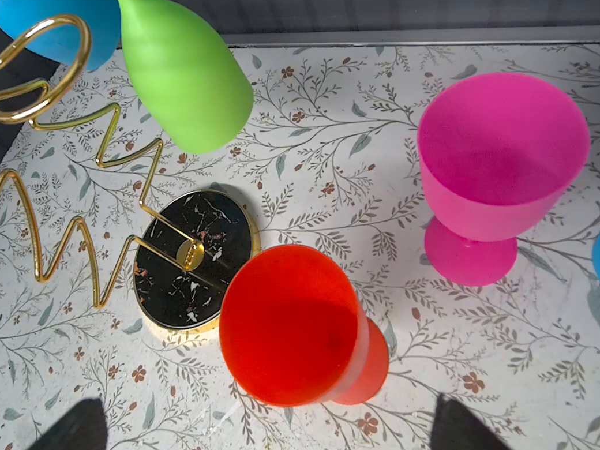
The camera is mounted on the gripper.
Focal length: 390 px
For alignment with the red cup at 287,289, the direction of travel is right.
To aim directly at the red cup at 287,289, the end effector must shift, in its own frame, down.
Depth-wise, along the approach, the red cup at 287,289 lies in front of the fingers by 15.4cm.
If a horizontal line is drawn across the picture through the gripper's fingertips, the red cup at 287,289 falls above it.
